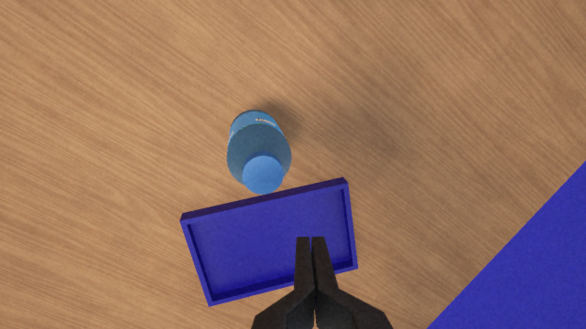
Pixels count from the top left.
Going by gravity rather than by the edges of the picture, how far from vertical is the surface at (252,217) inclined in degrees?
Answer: 90
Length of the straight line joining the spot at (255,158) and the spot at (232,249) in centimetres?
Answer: 20.4
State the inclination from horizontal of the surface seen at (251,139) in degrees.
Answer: 61
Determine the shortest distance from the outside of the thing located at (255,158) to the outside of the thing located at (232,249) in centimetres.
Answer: 4.8
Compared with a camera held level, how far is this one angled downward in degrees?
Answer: 69
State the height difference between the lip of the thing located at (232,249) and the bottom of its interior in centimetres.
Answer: 1.3
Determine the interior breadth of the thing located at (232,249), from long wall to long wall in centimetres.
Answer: 11.3
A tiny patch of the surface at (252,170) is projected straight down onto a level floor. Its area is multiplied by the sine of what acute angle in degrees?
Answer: 90
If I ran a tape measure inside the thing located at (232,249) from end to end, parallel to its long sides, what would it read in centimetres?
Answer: 18.5
